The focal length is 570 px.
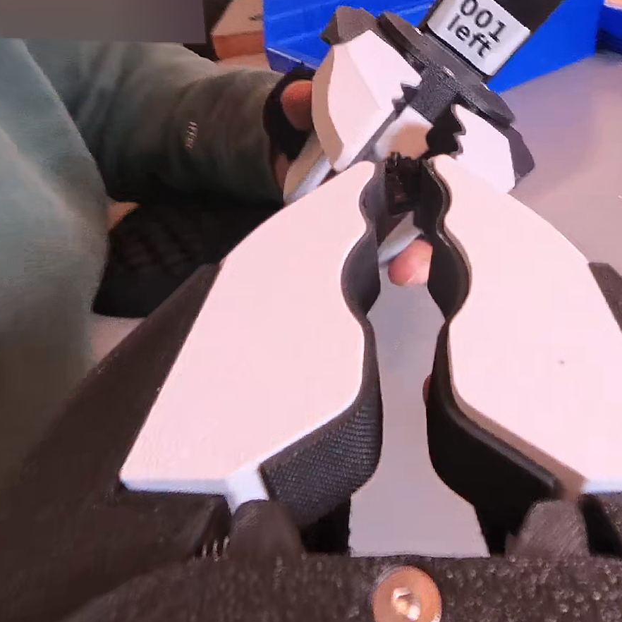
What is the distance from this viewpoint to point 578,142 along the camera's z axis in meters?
0.396

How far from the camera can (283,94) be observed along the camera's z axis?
0.204 m

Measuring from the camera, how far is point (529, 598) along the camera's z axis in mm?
53

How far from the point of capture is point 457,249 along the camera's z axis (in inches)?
3.76

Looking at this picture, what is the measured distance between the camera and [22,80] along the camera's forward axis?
0.294 m

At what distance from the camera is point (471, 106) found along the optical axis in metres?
0.208

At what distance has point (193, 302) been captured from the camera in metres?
0.094

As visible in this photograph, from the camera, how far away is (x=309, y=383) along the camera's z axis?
79 millimetres

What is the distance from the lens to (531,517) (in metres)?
0.061
